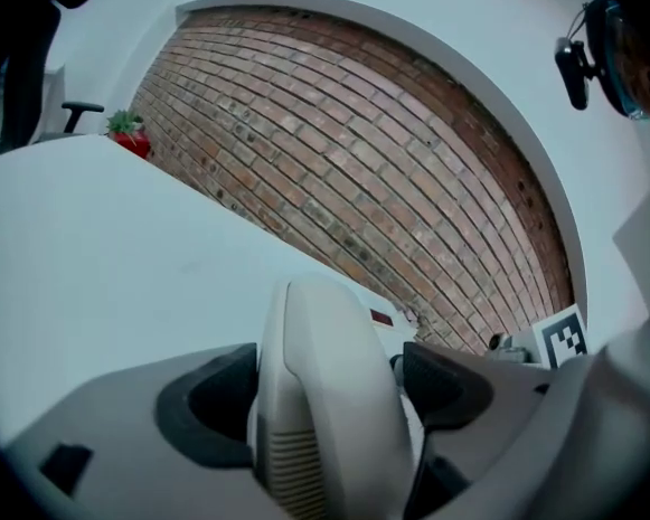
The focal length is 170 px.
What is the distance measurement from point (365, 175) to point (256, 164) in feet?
1.191

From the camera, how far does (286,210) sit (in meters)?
0.537

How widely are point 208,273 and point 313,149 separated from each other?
482 millimetres

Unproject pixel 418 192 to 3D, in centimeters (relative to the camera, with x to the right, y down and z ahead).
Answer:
(27.8, -20.2, 44.4)

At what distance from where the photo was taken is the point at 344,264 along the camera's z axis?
1.791ft

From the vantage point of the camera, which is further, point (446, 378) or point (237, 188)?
point (237, 188)

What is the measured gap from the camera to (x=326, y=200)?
1.656 ft

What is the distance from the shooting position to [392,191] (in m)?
0.460

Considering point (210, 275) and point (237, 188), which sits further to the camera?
point (237, 188)

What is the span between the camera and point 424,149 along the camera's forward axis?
15.97 inches

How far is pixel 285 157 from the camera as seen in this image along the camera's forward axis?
0.492 m

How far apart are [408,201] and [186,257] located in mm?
528

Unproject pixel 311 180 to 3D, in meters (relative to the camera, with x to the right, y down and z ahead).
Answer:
(-0.043, -0.247, 0.498)

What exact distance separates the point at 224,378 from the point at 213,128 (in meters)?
0.836

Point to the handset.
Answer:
(327,404)

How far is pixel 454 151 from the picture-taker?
1.261 ft

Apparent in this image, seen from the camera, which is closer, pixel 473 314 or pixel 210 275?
pixel 210 275

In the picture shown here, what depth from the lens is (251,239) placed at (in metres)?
0.255
